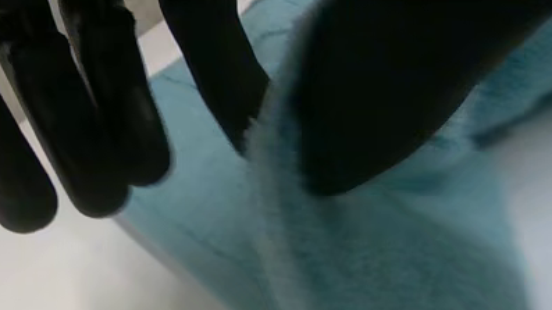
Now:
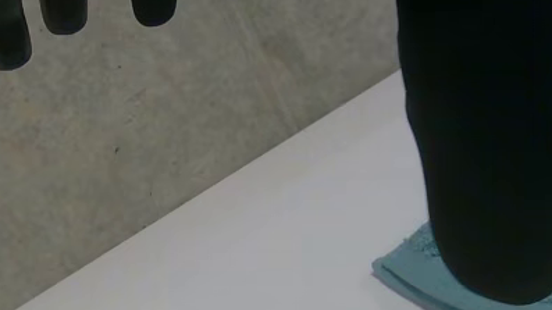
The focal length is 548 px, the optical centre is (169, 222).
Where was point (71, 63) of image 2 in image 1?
out of view
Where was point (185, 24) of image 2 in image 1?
out of view
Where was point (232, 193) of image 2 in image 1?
out of view
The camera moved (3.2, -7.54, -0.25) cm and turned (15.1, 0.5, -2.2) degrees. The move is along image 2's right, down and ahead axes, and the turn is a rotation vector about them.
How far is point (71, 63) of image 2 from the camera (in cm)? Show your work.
In image 1: out of view, so can't triangulate
Depth by eye ≈ 62.8 cm
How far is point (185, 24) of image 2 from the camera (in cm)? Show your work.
In image 1: out of view, so can't triangulate
Depth by eye ≈ 64.5 cm
